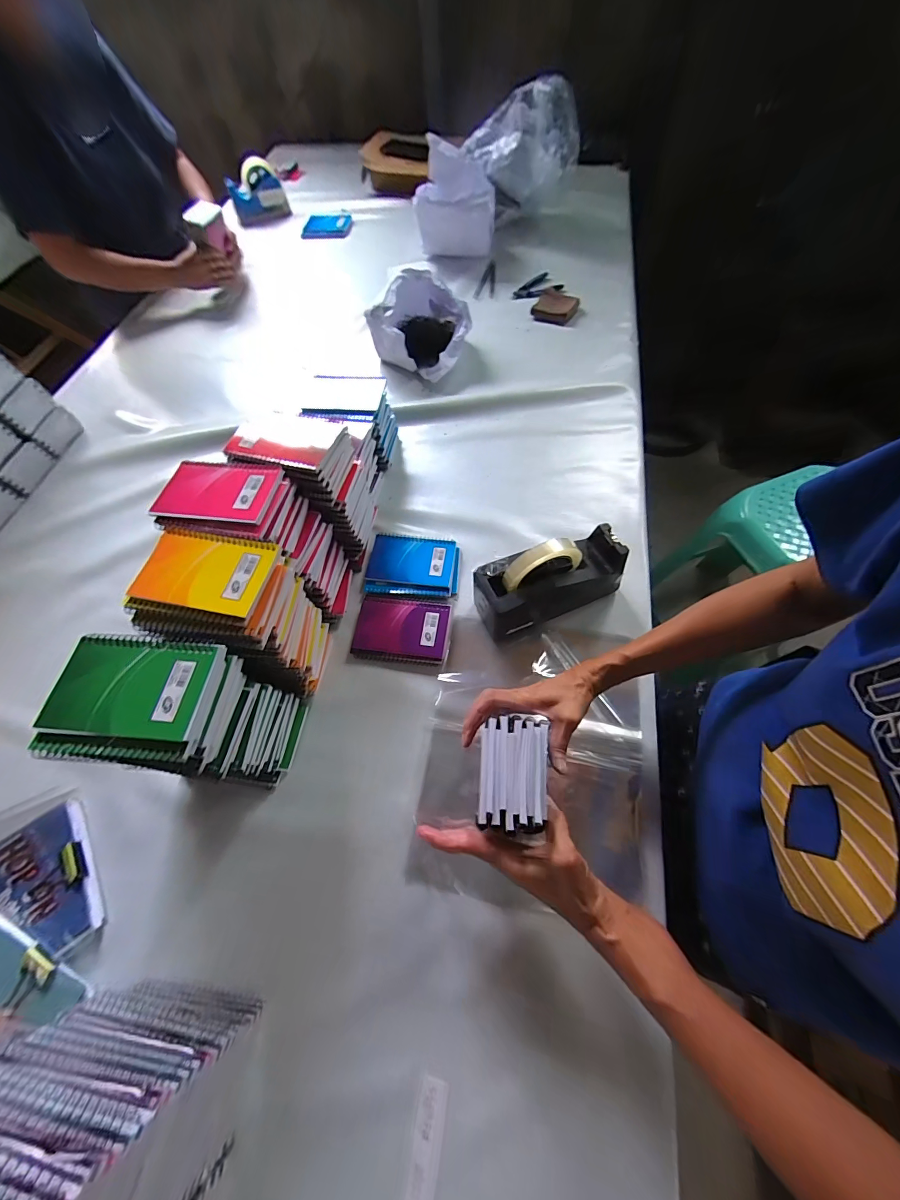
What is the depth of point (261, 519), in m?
0.47
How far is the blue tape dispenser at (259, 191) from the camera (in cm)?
114.0
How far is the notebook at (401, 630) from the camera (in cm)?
55.9
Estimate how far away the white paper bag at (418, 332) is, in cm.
79.6
